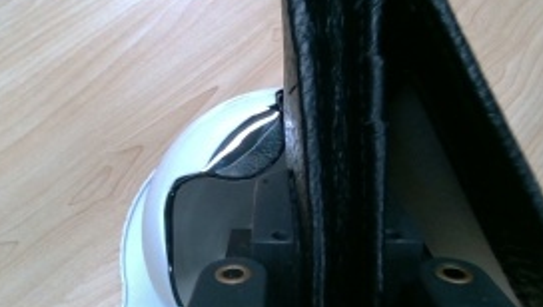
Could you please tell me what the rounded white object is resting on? The rounded white object is resting on a light wood-grain surface.
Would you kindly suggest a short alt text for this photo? Close view past black gripper parts to a tabletop
By how much does the camera's distance to the point @ (x=150, y=232) exceed its distance to the point @ (x=350, y=92) in cm? 10.1 centimetres
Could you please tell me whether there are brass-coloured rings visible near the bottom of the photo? Yes, there are two brass-coloured rings set in the black parts near the bottom.
